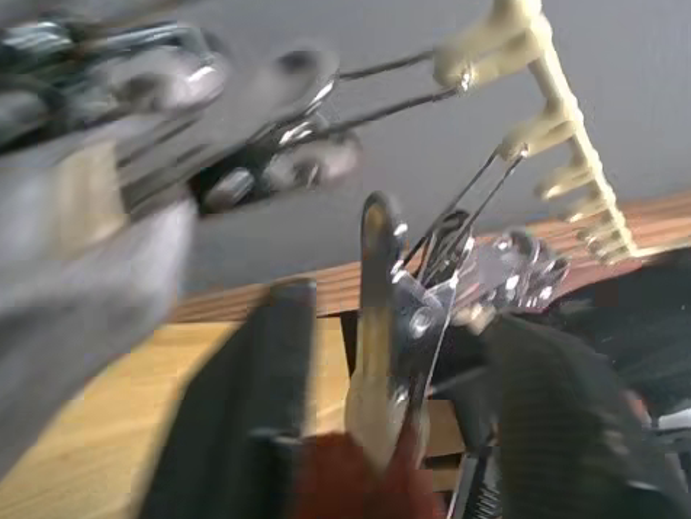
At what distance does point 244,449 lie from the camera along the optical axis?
2.52 inches

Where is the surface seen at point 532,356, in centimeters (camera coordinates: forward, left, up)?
(8.7, -2.9, -1.5)

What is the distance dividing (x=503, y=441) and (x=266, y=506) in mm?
37

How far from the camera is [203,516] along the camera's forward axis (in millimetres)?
61

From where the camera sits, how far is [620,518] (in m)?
0.06

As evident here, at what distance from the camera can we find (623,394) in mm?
79

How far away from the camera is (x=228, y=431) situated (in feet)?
0.22

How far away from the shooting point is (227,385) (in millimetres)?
72

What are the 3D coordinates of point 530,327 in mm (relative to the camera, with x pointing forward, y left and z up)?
(95, -31, -11)

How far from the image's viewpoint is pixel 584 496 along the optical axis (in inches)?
2.57

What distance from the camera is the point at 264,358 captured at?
0.250 ft

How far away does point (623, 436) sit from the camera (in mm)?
68

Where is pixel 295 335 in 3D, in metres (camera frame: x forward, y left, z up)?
(0.083, 0.007, -0.011)
